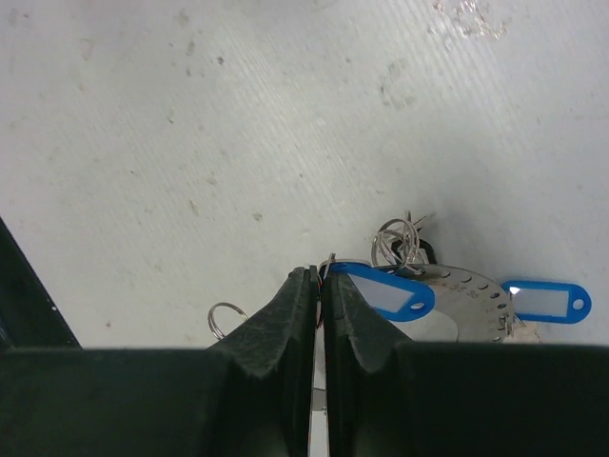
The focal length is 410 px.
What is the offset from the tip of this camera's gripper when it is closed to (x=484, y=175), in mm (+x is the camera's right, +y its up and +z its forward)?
(90, 46, 63)

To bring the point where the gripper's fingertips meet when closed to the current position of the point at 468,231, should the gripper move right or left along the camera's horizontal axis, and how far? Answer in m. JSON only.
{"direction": "right", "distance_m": 0.085}

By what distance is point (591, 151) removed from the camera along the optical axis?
19.5 centimetres

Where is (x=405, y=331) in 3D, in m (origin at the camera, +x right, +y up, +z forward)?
(0.061, -0.062, 0.246)

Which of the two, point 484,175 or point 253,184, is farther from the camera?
point 253,184

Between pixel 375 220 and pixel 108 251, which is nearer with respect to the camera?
pixel 375 220

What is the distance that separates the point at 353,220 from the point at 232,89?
104 mm

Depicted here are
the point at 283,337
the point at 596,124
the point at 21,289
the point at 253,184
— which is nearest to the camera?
the point at 283,337

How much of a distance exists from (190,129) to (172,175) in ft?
0.109

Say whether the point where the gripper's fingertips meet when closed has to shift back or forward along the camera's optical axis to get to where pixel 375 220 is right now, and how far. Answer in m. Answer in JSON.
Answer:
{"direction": "forward", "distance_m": 0.087}

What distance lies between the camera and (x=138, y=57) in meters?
0.259

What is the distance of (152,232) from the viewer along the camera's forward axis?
28.7 cm

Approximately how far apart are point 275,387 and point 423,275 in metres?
0.117

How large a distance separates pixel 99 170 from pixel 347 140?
0.174 metres

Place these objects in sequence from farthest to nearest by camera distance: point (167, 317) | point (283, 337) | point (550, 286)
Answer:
point (167, 317), point (550, 286), point (283, 337)

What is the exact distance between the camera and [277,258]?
262 mm

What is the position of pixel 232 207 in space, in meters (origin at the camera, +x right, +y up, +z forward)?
(-0.045, 0.013, 0.263)

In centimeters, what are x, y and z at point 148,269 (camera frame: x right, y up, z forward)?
(-10.9, -2.9, 29.6)

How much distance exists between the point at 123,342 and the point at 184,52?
21.5 cm

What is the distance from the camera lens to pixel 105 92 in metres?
0.272

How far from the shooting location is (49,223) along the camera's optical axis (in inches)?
12.38

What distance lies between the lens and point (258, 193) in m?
0.256

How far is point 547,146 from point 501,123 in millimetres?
25

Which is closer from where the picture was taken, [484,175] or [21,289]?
[484,175]

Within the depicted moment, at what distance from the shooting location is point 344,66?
22.2 cm

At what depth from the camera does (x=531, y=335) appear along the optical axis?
0.224 meters

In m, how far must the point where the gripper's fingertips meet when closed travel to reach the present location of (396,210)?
0.099
